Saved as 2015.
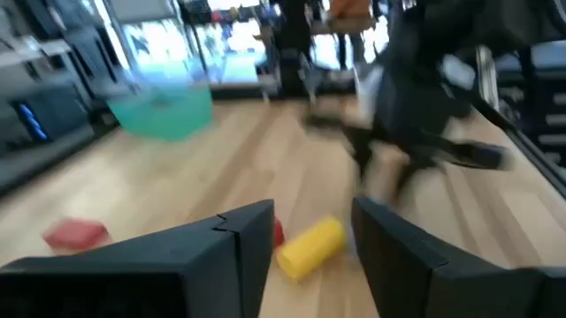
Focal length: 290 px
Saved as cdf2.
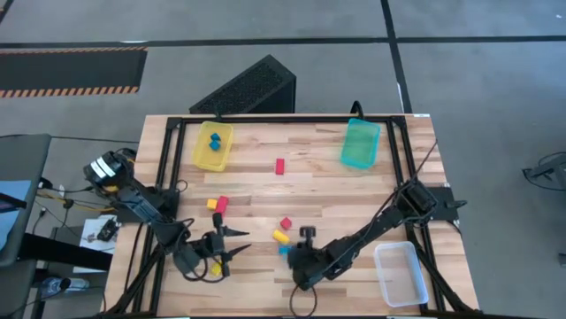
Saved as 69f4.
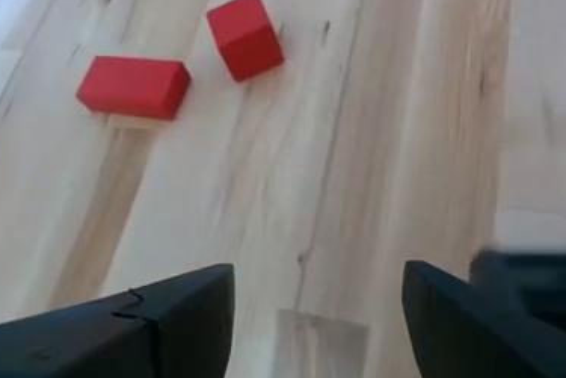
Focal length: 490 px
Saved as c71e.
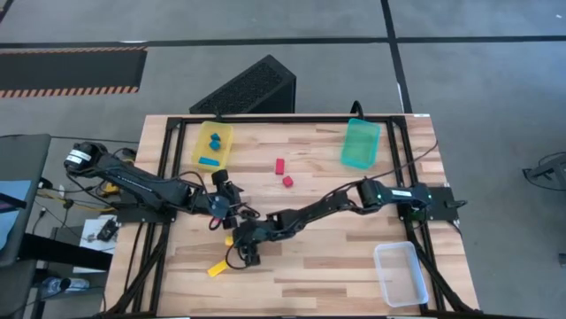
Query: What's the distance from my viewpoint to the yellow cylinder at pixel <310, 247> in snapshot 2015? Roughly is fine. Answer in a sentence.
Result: Seen from the camera, the yellow cylinder at pixel <310, 247> in snapshot 2015 lies at a depth of 25 cm.
